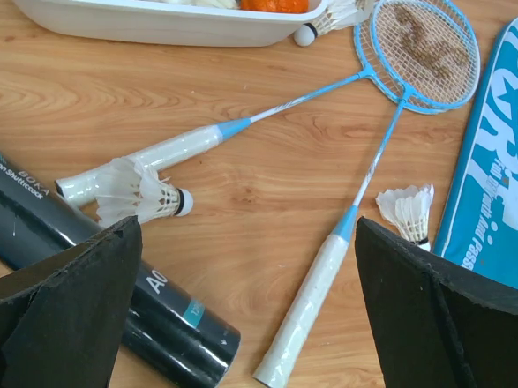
Input: Would a coin placed midway between the white racket handle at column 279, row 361 and the white shuttlecock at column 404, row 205 be on the right of the white shuttlecock in the photo?
a. no
b. yes
Output: a
Input: After mirroring the image horizontally, which of the two has the smaller x coordinate, the white racket handle or the white shuttlecock?
a. the white shuttlecock
b. the white racket handle
Output: a
